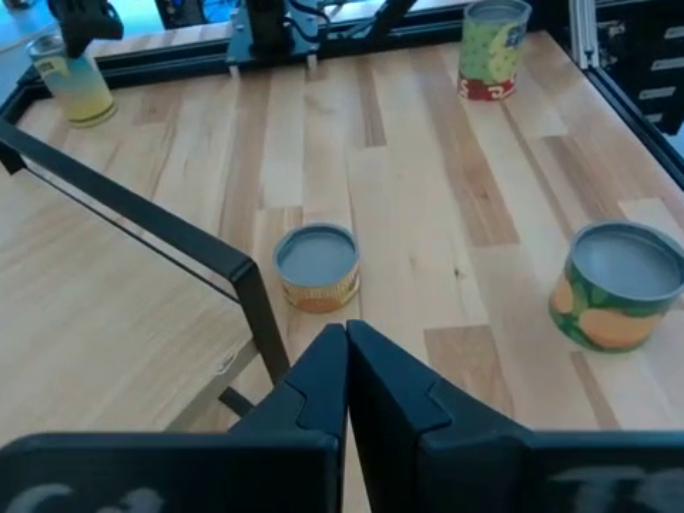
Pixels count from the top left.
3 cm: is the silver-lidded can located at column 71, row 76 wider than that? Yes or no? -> Yes.
